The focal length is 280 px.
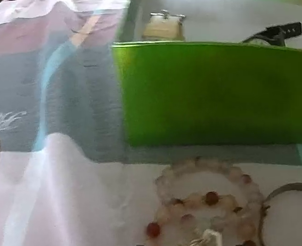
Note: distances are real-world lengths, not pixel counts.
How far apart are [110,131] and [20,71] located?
151mm

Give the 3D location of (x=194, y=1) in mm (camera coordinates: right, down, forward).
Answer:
(46, -142, 305)

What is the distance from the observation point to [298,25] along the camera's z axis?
28.2 cm

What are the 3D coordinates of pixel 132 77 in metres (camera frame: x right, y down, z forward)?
(-0.010, -0.024, 0.145)

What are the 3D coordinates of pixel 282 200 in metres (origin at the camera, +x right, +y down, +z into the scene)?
(0.076, 0.043, 0.147)

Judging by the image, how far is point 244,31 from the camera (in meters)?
0.301

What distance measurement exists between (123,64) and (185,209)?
81 millimetres

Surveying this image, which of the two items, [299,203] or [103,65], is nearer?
[299,203]

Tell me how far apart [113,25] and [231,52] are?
0.237m

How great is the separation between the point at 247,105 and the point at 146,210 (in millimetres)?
82

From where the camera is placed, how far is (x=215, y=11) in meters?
0.307

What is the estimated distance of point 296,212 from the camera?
140 mm

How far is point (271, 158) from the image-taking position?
0.170m

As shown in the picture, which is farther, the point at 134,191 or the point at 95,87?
the point at 95,87

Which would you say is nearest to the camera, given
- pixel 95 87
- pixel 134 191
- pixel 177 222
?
pixel 177 222

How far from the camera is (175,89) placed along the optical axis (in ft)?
0.493

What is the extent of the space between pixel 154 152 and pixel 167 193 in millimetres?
32

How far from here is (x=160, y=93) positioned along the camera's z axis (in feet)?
0.498

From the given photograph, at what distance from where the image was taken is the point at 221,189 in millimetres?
154

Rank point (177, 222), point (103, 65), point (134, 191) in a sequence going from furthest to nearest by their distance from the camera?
1. point (103, 65)
2. point (134, 191)
3. point (177, 222)

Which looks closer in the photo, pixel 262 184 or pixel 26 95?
pixel 262 184

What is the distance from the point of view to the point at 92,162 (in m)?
0.174

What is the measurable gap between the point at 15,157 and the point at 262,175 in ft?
0.549
